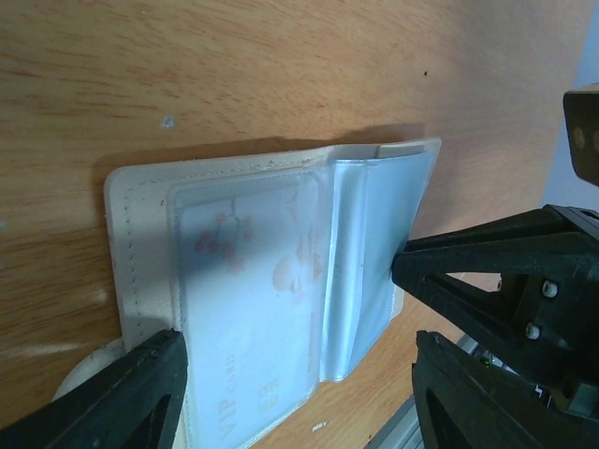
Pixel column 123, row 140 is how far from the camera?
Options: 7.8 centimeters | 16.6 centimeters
7.8 centimeters
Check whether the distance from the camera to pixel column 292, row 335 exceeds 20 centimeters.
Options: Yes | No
No
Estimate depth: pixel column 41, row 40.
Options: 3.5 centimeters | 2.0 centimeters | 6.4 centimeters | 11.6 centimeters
6.4 centimeters
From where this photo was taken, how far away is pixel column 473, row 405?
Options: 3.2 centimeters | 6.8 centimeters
6.8 centimeters
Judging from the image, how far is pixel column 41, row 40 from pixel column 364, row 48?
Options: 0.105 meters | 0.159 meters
0.105 meters
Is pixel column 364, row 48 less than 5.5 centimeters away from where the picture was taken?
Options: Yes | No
No
